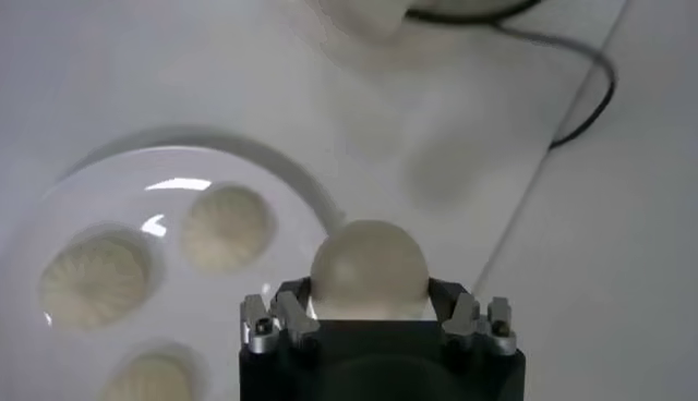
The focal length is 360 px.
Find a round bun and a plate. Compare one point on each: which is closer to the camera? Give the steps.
Round bun: pixel (369, 269), depth ≈ 22.7 cm
Plate: pixel (75, 185), depth ≈ 33.9 cm
Depths: 22.7 < 33.9
Closer: round bun
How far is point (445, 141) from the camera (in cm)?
45.8
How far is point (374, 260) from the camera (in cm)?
22.9
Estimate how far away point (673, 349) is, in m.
0.590
